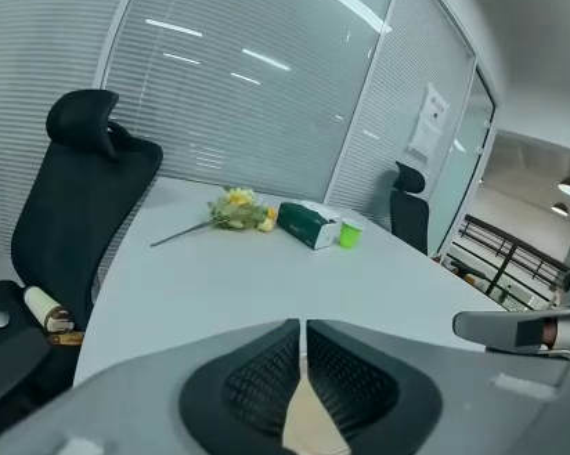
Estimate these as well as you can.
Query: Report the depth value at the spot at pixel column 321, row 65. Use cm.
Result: 77.2 cm.
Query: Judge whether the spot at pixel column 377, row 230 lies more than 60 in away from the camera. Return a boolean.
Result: False
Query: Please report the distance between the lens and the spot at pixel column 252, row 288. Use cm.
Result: 33.6 cm.
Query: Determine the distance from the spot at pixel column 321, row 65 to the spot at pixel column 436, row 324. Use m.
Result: 1.024 m.
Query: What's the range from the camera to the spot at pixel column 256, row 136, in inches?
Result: 32.3 in.
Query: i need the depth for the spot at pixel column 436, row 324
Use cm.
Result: 35.2 cm.
